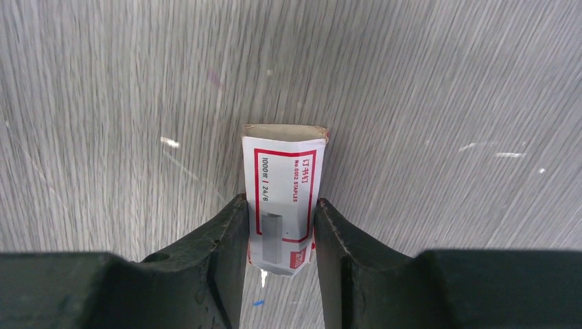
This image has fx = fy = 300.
(1) The red-and-white box at pixel (283, 147): how wide (meters)?
Solution: 0.031 meters
